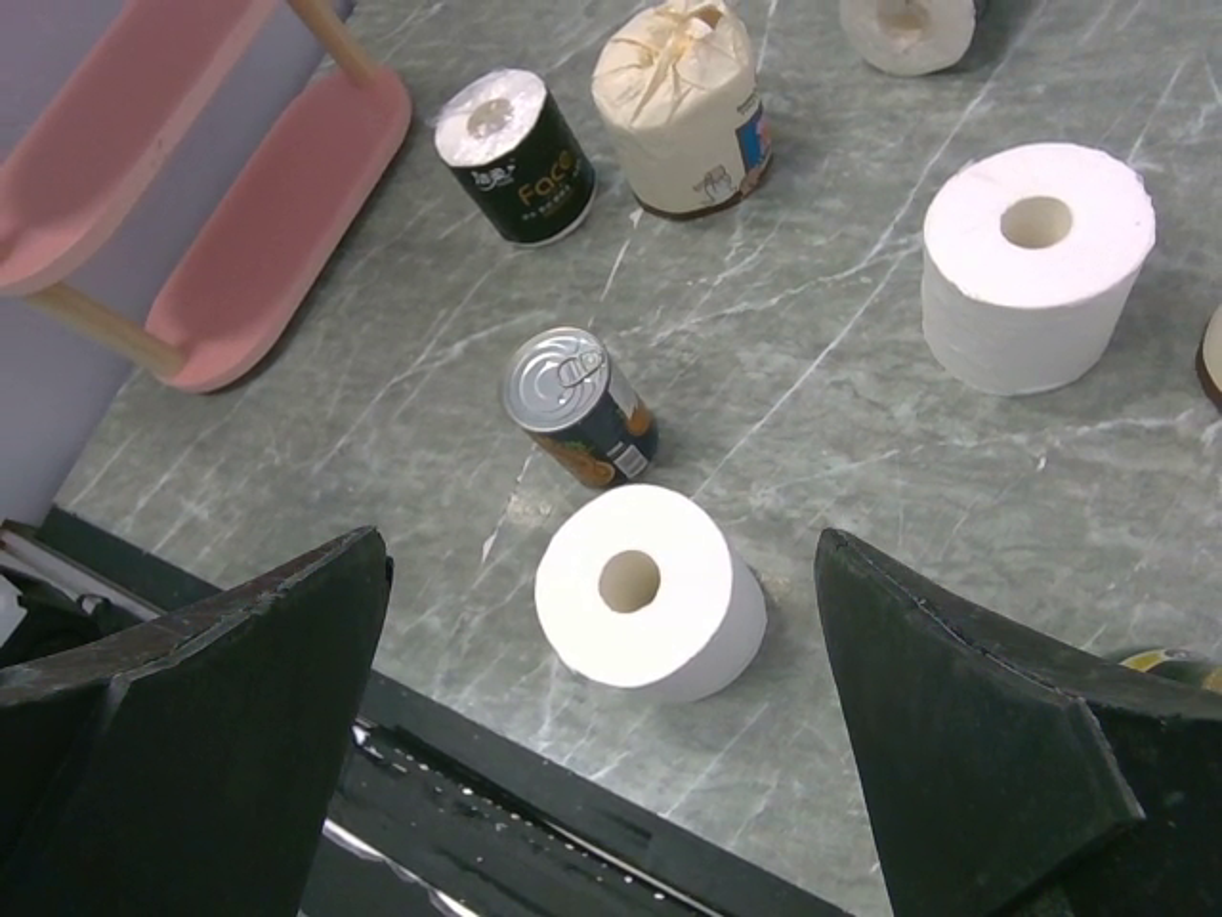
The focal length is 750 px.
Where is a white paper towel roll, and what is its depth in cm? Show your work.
Pixel: (652, 610)
Opposite edges: (565, 664), (727, 542)
Size in the image = √((727 - 565)² + (664 - 542)²) = 203 px
Actual size ≈ 10.7 cm
Distance from the camera = focal length × actual size / size in the image = 750 × 10.7 / 203 = 39.5 cm
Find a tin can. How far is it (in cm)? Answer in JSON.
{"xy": [566, 392], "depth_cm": 45.9}
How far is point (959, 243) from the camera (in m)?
0.41
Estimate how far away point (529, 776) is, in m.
0.49
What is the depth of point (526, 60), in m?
0.76
